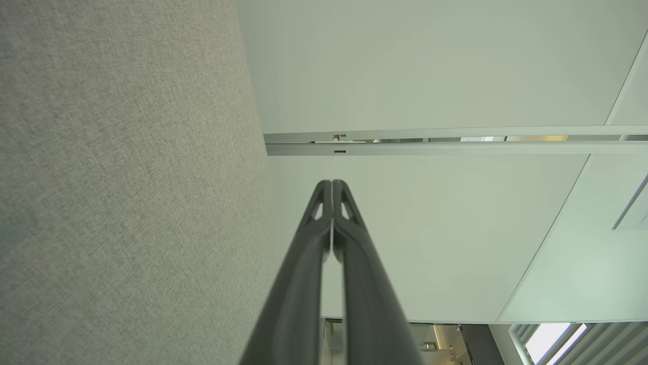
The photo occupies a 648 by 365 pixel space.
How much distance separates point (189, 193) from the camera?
225 millimetres

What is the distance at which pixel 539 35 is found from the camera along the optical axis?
21.88 inches

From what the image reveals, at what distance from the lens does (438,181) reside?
779mm

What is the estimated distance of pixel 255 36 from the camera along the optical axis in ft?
1.97

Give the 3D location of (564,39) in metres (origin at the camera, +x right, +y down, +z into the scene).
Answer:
(0.578, -0.324, 0.555)

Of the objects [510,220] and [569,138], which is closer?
[569,138]

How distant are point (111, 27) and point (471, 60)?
0.69 m

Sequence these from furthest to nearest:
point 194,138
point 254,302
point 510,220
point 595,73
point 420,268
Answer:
point 420,268 > point 510,220 > point 595,73 > point 254,302 > point 194,138

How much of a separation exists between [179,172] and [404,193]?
717 mm

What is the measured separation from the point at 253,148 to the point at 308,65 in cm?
35.1

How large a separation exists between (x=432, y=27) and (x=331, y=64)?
25.0cm

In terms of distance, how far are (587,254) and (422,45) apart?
3.381 ft

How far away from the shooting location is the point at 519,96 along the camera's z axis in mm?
627

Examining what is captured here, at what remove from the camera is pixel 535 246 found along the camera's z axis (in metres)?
0.89

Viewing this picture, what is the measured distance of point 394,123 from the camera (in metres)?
0.69

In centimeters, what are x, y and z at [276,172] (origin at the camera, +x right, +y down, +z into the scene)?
(-15.3, -0.8, 79.9)

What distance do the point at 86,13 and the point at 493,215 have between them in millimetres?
1031

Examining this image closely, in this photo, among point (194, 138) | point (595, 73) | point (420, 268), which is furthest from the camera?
point (420, 268)

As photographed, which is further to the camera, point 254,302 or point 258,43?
point 258,43

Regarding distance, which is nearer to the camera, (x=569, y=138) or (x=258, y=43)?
(x=258, y=43)

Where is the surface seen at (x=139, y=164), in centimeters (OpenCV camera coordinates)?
(-13.2, -0.7, 17.2)

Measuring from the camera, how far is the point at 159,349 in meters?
0.19

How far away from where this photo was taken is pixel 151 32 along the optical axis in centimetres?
18.2
